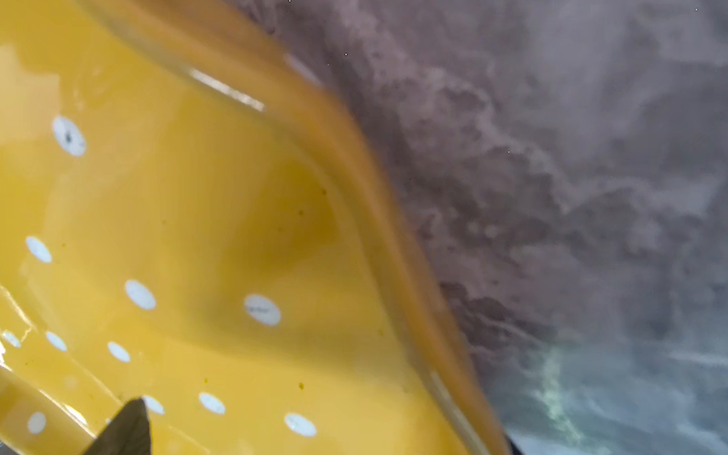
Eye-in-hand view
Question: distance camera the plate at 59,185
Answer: about 9.6 centimeters

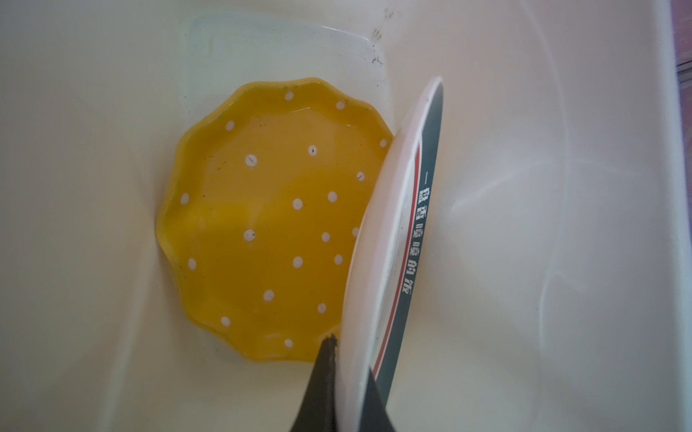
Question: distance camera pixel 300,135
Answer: about 19.5 centimeters

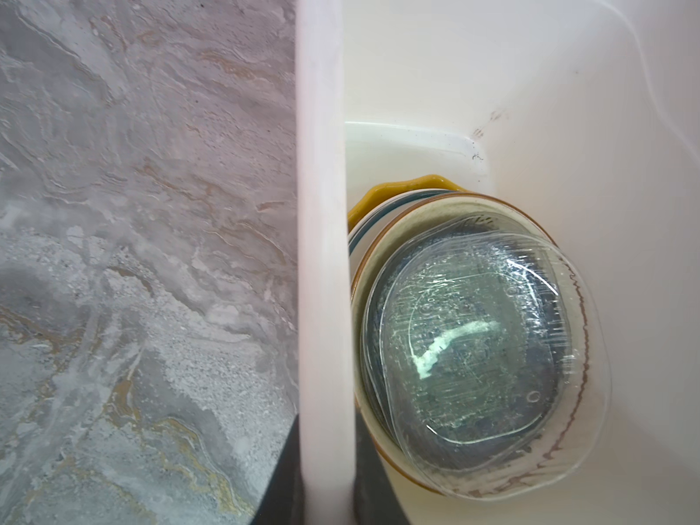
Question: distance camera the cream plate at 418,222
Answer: about 19.2 centimeters

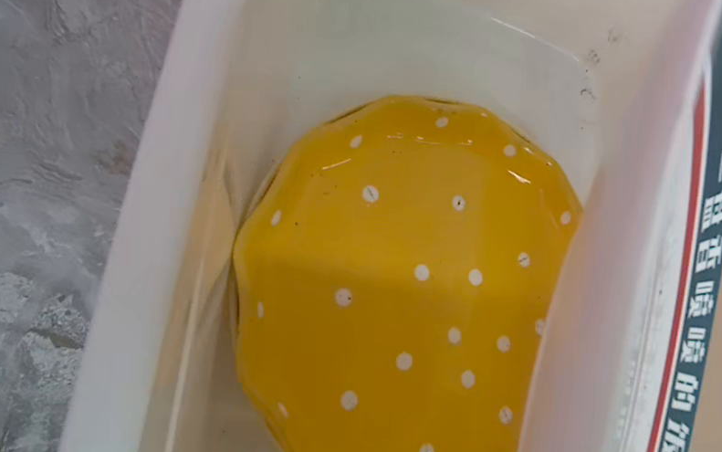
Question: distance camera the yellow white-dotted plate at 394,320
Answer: about 29.2 centimeters

